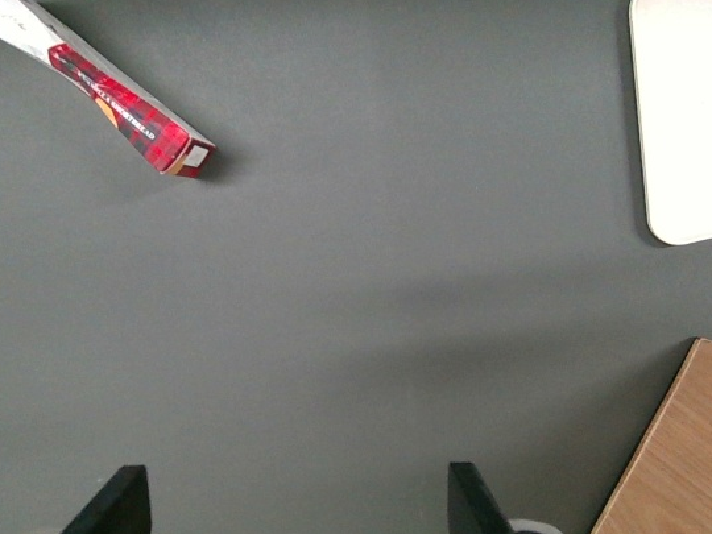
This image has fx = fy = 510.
<question>Compute the displacement from the fingertips to the red cookie box near <79, 79> in the end-effector frame.</question>
<answer>Head 189mm left, 189mm up and 280mm forward.</answer>
